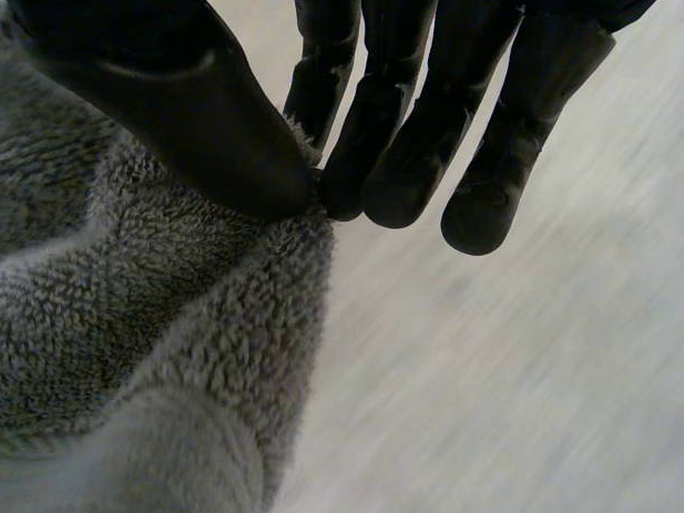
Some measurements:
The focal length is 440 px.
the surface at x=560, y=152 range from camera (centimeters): 54.9
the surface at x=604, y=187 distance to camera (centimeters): 52.7
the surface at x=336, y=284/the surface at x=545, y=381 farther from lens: surface at x=336, y=284
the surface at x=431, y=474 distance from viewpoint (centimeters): 49.4
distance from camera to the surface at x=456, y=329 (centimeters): 52.6
